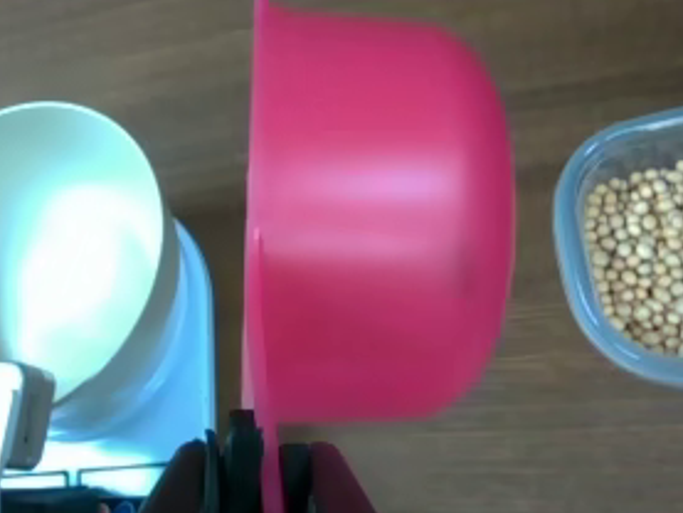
Seen from the camera, the spot at <454, 228> lies at a depth of 11.7 centimetres.
In the depth comparison of the spot at <467, 292> and the spot at <541, 92>, the closer one is the spot at <467, 292>.
Weighing the spot at <649, 467> against the spot at <659, 11> for camera distance, the nearer is the spot at <649, 467>.
The distance between the lens and the spot at <578, 358> is 40.9 centimetres.
In camera coordinates, the spot at <403, 452> has a depth of 41.1 centimetres.
